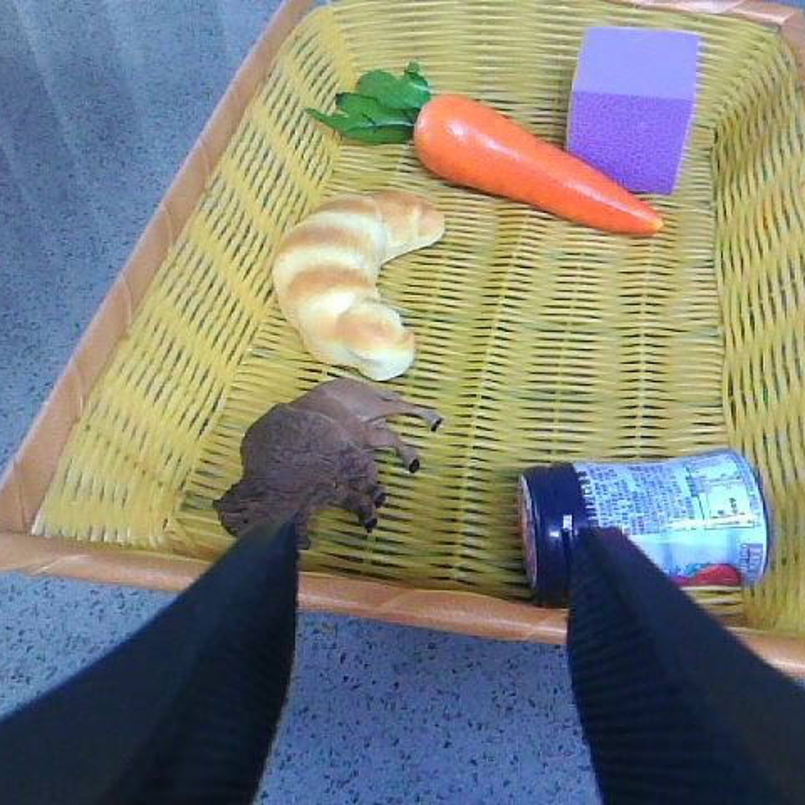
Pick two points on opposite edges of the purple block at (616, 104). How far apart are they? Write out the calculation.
True span ≈ 6.0 cm
Endpoints: (570, 97), (691, 116)
Span in pixels = √((691 - 570)² + (116 - 97)²) = 122 px
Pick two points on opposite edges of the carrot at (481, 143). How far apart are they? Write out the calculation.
True span ≈ 17.9 cm
Endpoints: (356, 89), (661, 220)
Span in pixels = √((661 - 356)² + (220 - 89)²) = 332 px
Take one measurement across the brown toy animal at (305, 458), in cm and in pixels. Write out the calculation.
True span ≈ 6.1 cm
Endpoints: (247, 429), (382, 497)
Span in pixels = √((382 - 247)² + (497 - 429)²) = 151 px
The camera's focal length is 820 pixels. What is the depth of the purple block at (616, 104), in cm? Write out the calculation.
Depth = focal length × true span / span in pixels = 820 × 6.0 / 122 = 40.3 cm
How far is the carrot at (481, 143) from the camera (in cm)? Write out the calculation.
Depth = focal length × true span / span in pixels = 820 × 17.9 / 332 = 44.2 cm
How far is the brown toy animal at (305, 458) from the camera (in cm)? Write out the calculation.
Depth = focal length × true span / span in pixels = 820 × 6.1 / 151 = 33.1 cm
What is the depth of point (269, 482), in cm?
30.6
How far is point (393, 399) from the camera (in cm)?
35.6
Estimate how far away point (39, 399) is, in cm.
37.7
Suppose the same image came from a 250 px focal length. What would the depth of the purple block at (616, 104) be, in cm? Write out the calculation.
Depth = focal length × true span / span in pixels = 250 × 6.0 / 122 = 12.3 cm
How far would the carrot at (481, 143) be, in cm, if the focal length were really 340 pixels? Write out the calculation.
Depth = focal length × true span / span in pixels = 340 × 17.9 / 332 = 18.3 cm
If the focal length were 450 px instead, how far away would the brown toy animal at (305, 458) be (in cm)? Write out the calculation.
Depth = focal length × true span / span in pixels = 450 × 6.1 / 151 = 18.2 cm
